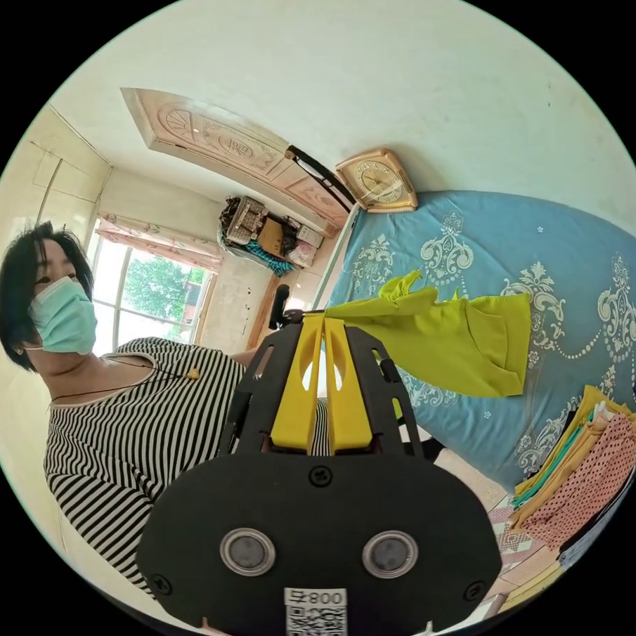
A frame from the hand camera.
Does point (374,242) or point (235,301) sit farther from the camera? Answer: point (235,301)
Is it more than 0.51m from the camera to point (366,256)? Answer: Yes
Measure how much further back point (292,236) is relative to point (447,456). I need it in metres. Answer: 1.67
I'd like the distance from the camera to point (183,254). I need it in metres. Answer: 2.41
Q: distance between point (447,456) and point (366,256)? I need it in metres. Answer: 1.26
How far does point (190,300) lie from the point of view of this shot? I need it in metres. Answer: 2.97
Tell me how far it is between point (183,254) and point (190,300). I need it in metres. Answer: 0.88
